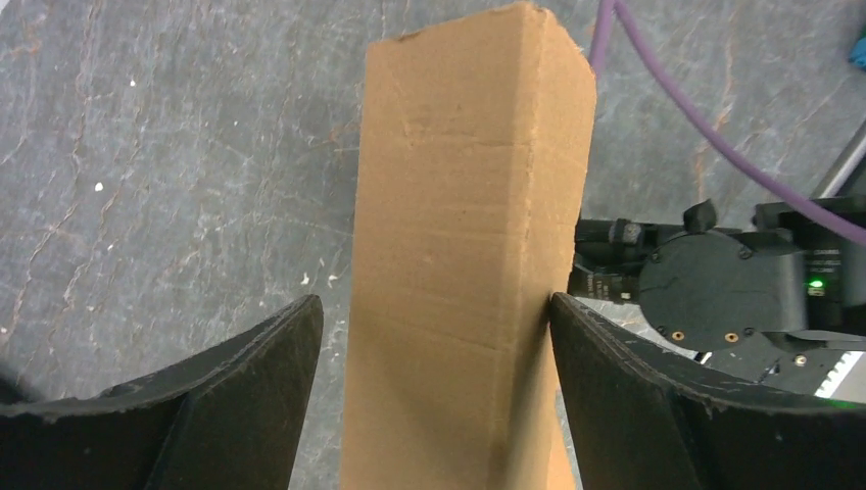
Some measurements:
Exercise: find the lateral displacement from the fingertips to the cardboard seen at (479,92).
13 mm to the right
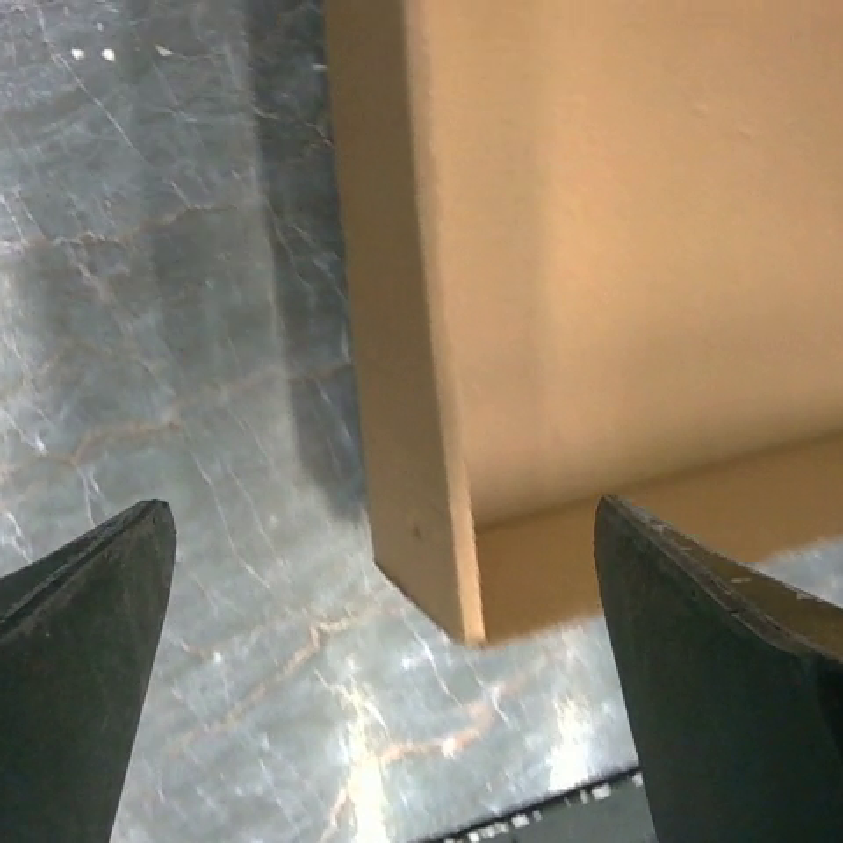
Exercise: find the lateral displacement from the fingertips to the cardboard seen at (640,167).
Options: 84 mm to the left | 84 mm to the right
84 mm to the right
